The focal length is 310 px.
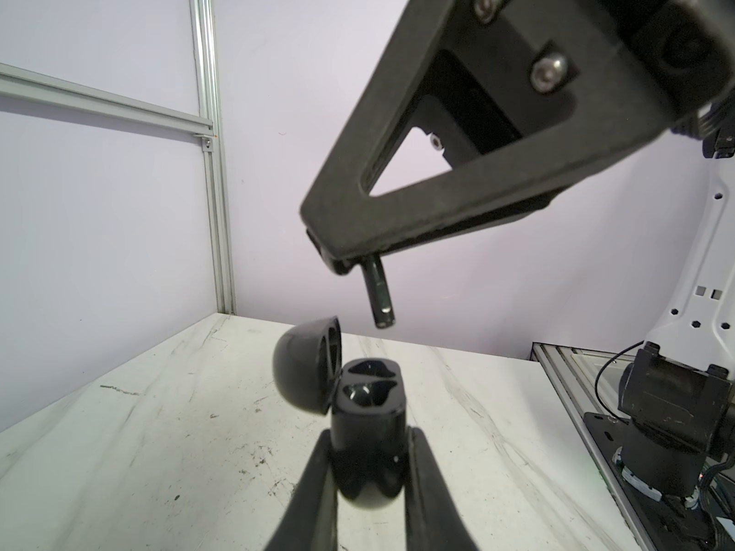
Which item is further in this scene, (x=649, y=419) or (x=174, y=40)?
(x=174, y=40)

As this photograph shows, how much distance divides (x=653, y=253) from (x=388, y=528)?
638mm

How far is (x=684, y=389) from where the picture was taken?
29.0 centimetres

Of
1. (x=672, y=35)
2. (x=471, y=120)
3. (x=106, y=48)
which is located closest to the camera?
(x=672, y=35)

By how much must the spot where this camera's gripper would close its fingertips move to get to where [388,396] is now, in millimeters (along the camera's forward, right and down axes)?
(-10, 5, -19)

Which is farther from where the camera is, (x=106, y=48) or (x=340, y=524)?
(x=106, y=48)

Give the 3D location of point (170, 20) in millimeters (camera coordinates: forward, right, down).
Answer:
(575, -363, -441)

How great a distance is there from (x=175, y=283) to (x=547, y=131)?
72.8 cm

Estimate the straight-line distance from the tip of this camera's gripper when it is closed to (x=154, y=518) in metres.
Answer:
0.328

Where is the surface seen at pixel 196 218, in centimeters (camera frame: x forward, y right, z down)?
(68.6, -37.4, -11.7)

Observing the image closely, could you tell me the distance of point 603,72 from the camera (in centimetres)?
6.5

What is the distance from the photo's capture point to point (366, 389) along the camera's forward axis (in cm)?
8.4

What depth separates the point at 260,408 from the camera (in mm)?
443

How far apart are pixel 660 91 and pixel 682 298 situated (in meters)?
0.347

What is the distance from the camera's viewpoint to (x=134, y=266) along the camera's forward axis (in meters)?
0.560

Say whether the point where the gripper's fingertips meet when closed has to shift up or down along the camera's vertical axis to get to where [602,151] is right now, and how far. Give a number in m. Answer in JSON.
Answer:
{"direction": "up", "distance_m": 0.075}

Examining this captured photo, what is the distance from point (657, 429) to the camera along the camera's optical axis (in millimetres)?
317

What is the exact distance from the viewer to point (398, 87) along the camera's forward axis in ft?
0.243

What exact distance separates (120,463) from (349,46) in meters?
0.693

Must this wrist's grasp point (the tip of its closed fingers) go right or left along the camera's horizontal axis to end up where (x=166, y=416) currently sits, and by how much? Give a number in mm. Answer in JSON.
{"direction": "left", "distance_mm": 267}

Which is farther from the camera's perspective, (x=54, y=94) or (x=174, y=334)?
(x=174, y=334)

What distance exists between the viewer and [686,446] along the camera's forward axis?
0.302m

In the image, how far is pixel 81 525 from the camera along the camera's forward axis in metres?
0.290

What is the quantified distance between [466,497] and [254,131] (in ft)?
2.326

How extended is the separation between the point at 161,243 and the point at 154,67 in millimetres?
292

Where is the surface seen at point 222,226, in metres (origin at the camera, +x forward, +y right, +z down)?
(0.735, -0.339, -0.107)

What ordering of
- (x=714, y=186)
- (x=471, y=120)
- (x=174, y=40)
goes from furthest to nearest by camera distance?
(x=174, y=40)
(x=714, y=186)
(x=471, y=120)
